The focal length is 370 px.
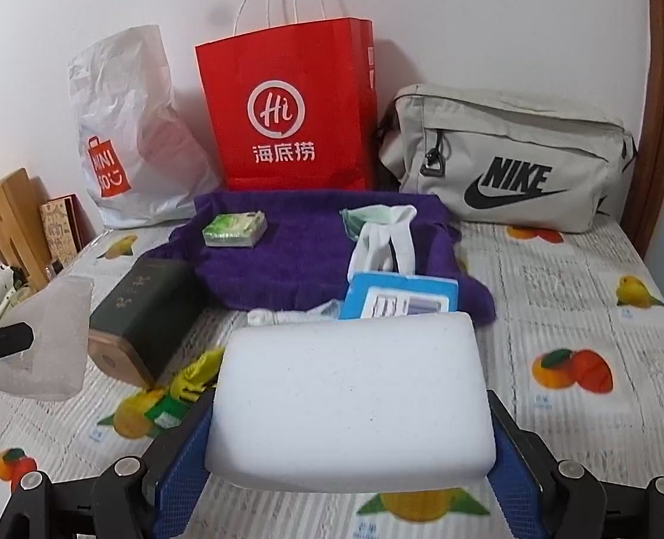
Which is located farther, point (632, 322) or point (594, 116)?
point (594, 116)

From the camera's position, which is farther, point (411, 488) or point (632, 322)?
point (632, 322)

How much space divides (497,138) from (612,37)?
33.0 cm

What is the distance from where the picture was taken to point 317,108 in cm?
45.3

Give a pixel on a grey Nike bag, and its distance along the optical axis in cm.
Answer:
[505, 160], 41.4 cm

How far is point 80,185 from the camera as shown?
76.8 cm

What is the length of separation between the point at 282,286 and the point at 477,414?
274mm

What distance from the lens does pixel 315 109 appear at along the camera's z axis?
45.5cm

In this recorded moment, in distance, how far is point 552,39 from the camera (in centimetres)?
41.3

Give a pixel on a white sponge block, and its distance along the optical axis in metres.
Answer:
[351, 398], 0.094 metres

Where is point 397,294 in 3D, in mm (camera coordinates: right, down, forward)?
(51, 19, 282)

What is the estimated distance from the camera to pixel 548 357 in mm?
282

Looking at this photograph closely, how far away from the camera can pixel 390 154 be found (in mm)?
496

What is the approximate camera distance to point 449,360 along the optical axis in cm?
9.7

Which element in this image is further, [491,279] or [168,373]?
[491,279]

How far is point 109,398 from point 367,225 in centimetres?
32.7

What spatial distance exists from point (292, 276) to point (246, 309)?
68mm

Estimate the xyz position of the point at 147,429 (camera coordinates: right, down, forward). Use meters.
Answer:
(-0.162, 0.135, 0.265)

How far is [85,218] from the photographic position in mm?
829
